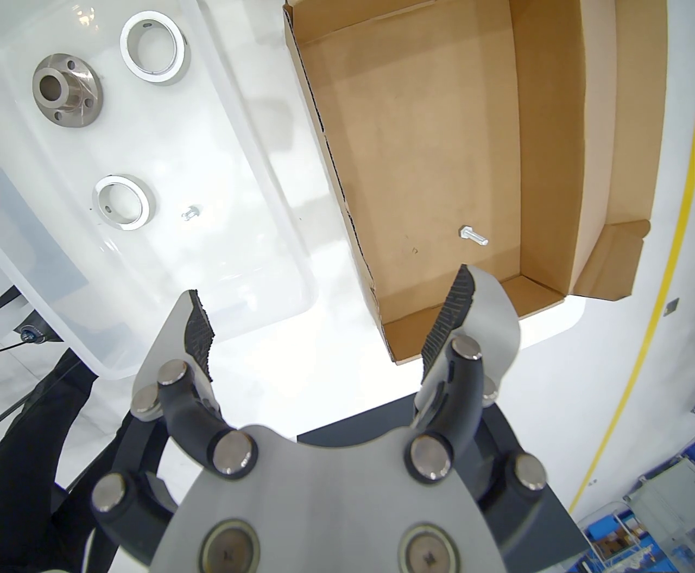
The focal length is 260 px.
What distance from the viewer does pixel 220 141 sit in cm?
23.0

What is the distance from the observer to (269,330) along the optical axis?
32.9 cm

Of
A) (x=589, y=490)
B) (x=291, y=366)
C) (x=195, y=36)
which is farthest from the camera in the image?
(x=589, y=490)

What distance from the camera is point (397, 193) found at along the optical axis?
0.271 metres

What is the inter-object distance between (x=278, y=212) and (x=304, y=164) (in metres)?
0.054

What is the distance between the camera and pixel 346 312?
13.11 inches

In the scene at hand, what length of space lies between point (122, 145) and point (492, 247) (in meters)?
0.400

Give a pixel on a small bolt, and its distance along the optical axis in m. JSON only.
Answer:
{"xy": [191, 212], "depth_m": 0.253}

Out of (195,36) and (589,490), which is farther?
(589,490)

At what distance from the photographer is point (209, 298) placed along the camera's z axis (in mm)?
298

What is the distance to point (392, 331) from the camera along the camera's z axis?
330 mm

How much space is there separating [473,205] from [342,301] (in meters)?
0.190

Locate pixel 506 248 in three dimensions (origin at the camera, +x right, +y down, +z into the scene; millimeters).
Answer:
(216, -38, 317)

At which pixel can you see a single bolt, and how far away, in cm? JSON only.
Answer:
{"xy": [473, 236], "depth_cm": 29.7}

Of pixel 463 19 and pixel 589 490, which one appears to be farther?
pixel 589 490

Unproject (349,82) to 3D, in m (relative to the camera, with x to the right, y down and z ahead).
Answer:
(0.014, -0.171, 0.220)

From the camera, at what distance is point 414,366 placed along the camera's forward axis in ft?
1.291

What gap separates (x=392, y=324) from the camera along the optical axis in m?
0.340

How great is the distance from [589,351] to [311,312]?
221.9cm
